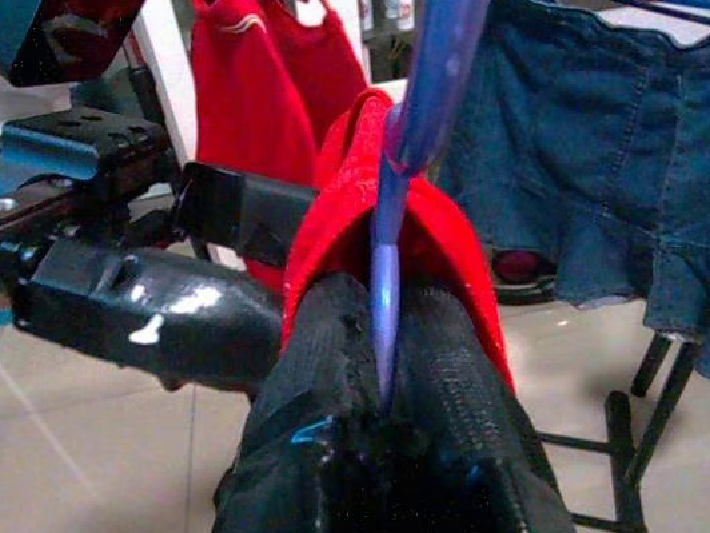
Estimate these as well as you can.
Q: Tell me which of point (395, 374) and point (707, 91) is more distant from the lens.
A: point (707, 91)
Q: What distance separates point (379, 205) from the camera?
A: approximately 73 mm
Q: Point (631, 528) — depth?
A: approximately 822 mm
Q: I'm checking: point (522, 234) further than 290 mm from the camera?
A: yep
